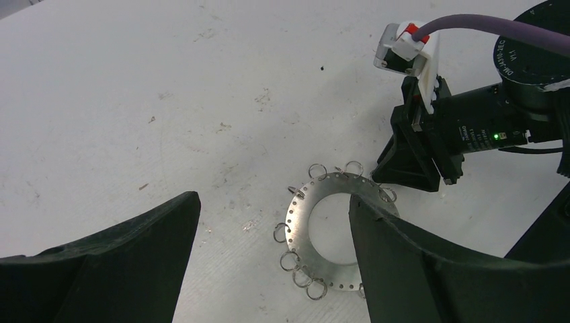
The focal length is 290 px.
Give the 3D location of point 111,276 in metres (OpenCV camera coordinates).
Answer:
(-0.044, 0.029, 0.074)

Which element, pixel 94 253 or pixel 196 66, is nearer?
pixel 94 253

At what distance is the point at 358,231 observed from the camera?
131 millimetres

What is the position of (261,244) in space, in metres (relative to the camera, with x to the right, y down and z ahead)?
(-0.026, 0.093, 0.340)

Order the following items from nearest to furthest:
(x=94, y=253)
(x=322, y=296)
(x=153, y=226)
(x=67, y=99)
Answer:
(x=94, y=253)
(x=153, y=226)
(x=322, y=296)
(x=67, y=99)

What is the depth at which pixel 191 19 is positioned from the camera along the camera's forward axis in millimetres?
448

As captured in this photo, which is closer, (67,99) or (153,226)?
(153,226)

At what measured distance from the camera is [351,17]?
0.47 metres

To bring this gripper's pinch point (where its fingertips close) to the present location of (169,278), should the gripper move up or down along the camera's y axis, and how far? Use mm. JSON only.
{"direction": "down", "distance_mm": 27}

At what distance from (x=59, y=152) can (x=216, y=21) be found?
0.29 m

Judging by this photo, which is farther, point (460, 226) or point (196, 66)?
point (196, 66)

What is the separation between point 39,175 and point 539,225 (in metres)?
0.63

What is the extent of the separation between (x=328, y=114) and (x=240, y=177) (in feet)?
0.49

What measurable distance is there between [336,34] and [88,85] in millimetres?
370

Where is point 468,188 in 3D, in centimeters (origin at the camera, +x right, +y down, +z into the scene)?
(24.1, 3.0, 37.6)

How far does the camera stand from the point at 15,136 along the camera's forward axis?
371 millimetres

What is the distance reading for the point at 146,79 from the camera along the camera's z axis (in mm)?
408

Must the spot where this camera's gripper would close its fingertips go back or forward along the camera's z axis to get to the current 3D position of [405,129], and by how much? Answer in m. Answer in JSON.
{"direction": "forward", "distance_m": 0.126}

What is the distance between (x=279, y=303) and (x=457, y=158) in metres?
0.24

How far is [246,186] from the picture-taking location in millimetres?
363

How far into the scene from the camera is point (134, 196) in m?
0.35

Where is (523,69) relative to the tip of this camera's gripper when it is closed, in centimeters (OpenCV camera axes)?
(16.0, -7.8, 3.5)

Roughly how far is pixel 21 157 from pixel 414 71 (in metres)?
0.46

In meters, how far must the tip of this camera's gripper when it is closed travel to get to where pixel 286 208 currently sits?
0.21

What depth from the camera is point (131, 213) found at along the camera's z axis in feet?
1.13

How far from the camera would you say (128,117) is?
1.270ft

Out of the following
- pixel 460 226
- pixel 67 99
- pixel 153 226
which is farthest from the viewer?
pixel 67 99
